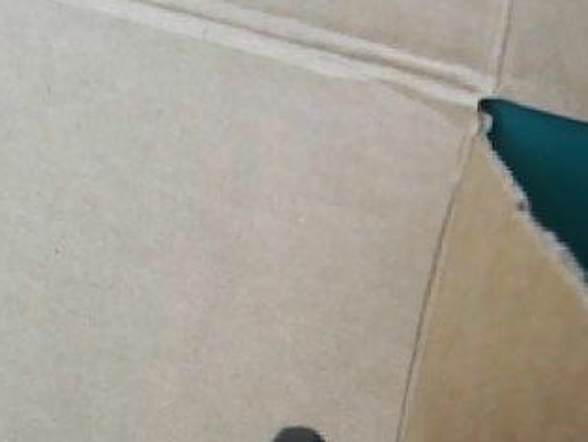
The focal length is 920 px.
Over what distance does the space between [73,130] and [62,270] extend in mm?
32

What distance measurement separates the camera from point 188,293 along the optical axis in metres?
0.185

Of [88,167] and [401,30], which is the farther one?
[88,167]

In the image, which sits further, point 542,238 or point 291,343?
point 291,343

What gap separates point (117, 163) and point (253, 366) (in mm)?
47

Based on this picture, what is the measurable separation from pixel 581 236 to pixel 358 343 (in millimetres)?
48

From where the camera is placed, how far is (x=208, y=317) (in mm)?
186

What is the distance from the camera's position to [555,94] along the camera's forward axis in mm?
140

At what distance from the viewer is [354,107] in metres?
0.155

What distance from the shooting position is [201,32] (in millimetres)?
162

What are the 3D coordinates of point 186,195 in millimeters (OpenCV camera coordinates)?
(-20, -5, 176)

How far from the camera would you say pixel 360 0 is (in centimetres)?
14.8

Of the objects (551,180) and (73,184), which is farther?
(73,184)

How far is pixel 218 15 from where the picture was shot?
159mm

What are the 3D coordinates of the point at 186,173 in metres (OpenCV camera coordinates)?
(-0.020, -0.009, 0.174)

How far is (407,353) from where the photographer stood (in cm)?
17.0

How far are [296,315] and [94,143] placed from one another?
0.050 m

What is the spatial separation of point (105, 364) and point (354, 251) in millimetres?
67

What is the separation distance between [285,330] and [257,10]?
0.199ft

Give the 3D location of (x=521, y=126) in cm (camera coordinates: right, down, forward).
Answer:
(3.6, -1.5, 14.5)

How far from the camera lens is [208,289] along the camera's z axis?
183 mm
